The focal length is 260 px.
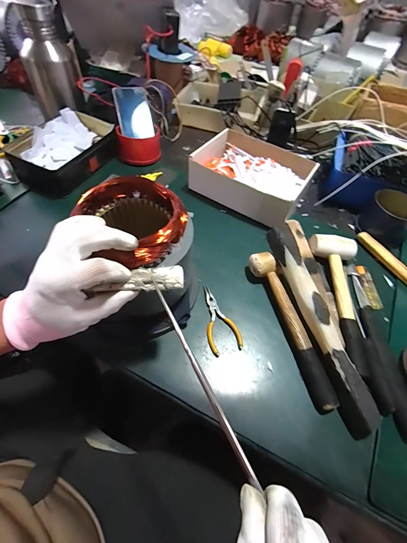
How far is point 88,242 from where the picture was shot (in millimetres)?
243

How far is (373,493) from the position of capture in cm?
31.8

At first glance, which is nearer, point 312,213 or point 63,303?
point 63,303

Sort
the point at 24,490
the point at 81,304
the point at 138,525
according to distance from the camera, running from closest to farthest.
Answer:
1. the point at 81,304
2. the point at 24,490
3. the point at 138,525

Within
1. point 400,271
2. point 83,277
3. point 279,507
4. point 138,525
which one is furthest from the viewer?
point 400,271

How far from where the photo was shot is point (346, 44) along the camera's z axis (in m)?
0.799

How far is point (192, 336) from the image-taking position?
42.0cm

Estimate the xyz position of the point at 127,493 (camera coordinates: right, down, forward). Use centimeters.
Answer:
(-13.2, 38.7, 45.8)

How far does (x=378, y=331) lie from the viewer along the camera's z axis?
0.439 metres

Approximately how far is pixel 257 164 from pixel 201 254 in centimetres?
28.6

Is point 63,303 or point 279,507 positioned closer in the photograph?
point 279,507

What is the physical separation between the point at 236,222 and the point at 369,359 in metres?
0.355

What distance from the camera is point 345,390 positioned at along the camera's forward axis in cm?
35.5

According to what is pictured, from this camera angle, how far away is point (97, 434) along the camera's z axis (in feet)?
1.825

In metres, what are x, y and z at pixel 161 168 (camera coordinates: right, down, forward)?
(-0.111, -0.269, 0.684)

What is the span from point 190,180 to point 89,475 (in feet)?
2.002

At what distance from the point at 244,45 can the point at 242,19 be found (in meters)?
0.250

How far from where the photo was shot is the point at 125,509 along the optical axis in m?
0.442

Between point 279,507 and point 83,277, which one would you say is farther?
point 83,277

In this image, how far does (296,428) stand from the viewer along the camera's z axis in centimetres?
35.9

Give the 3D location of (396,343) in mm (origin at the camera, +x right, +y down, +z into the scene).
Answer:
(320, 119, 435)

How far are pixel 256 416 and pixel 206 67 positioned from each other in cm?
105.3

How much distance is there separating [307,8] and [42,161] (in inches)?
56.61
